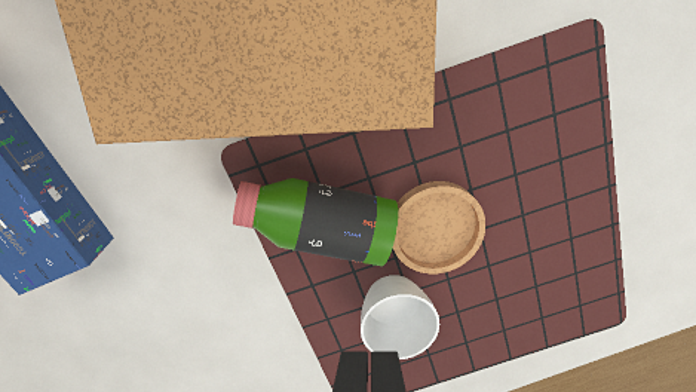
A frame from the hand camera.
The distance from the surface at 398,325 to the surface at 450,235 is 0.089 m.
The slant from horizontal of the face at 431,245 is 0 degrees.
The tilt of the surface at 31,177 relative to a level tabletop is 90 degrees.
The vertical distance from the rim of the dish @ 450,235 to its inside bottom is 0.009 m.
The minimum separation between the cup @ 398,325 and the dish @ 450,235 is 0.010 m.
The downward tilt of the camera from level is 69 degrees.
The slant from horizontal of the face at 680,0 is 0 degrees.
